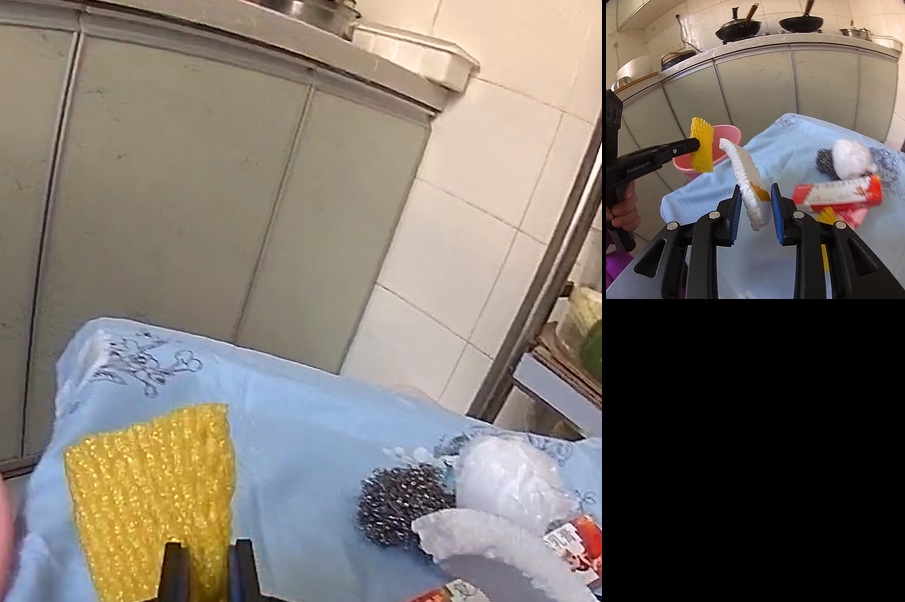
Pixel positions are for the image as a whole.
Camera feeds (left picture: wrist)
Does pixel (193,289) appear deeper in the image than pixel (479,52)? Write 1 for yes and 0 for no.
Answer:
0
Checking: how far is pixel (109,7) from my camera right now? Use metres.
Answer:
0.603
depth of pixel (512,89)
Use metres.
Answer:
1.048
